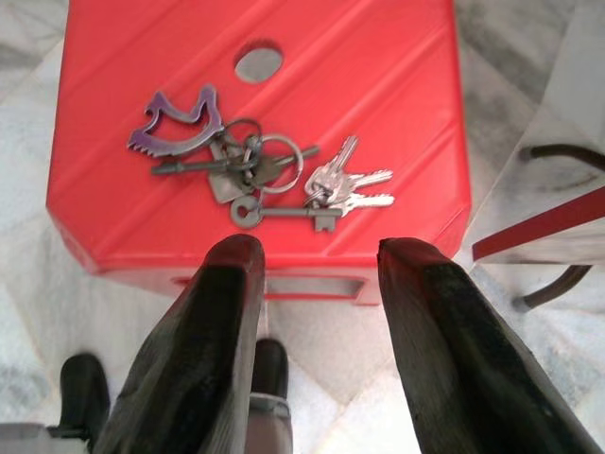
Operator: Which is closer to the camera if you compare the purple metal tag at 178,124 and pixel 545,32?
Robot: purple metal tag at 178,124
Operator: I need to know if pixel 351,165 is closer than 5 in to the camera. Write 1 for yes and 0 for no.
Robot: 0
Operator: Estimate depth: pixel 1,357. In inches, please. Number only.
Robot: 25.0
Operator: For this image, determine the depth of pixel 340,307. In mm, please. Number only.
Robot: 637
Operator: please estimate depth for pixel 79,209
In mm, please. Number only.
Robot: 228
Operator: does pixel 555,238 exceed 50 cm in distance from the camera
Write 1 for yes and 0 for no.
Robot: 0
